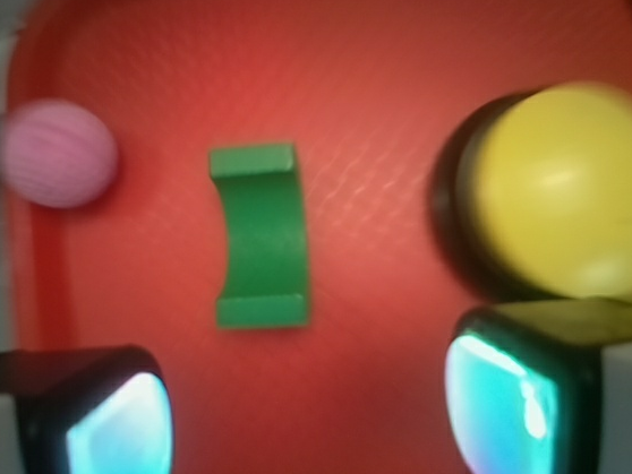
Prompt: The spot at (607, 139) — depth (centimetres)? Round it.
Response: Roughly 12 cm.

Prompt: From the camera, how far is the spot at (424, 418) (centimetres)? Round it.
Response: Roughly 16 cm.

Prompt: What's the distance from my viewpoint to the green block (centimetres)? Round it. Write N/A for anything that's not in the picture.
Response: Roughly 16 cm.

